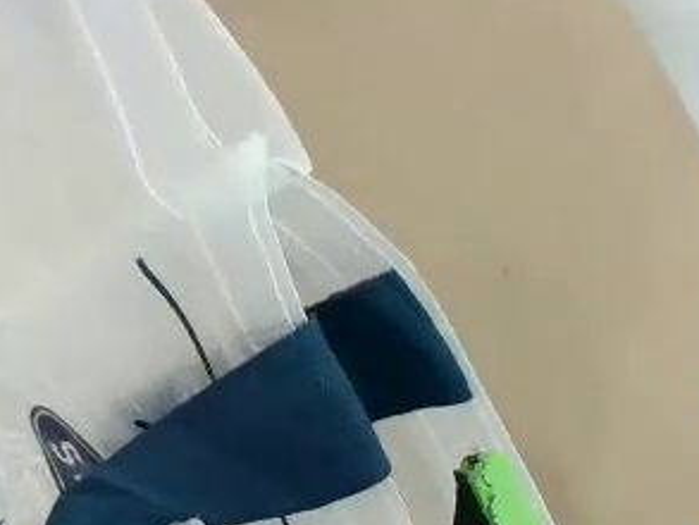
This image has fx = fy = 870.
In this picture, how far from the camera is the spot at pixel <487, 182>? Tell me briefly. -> The range from the camera to the spot at pixel <487, 182> is 23.9 in.
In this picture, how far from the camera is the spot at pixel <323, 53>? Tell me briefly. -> The range from the camera to the spot at pixel <323, 53> is 21.7 in.
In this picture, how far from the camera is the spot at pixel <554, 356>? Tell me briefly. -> The range from the camera to the spot at pixel <554, 356> is 23.8 in.
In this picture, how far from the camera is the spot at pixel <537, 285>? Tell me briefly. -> The range from the camera to the spot at pixel <537, 285> is 24.1 in.
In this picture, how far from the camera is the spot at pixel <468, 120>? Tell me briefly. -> The range from the camera to the spot at pixel <468, 120> is 24.1 in.
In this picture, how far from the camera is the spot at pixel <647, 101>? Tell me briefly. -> The range from the camera to the spot at pixel <647, 101> is 29.5 in.
